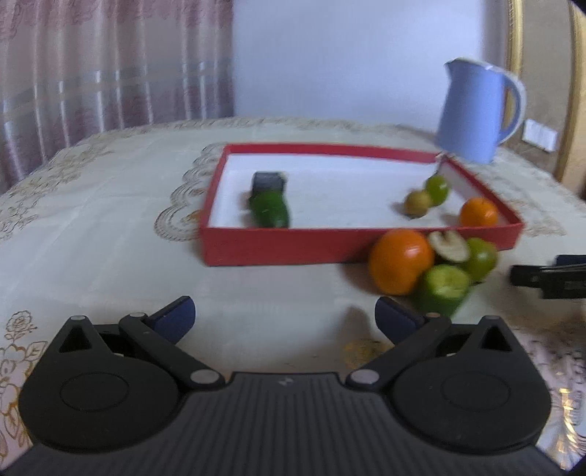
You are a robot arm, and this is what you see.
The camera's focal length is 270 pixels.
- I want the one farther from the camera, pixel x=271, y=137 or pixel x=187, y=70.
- Pixel x=187, y=70
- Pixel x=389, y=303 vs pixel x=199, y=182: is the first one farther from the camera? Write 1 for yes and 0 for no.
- 0
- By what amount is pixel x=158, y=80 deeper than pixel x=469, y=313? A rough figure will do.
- 25 in
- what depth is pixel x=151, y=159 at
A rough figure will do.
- 15 in
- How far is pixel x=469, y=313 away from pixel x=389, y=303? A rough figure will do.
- 4 in
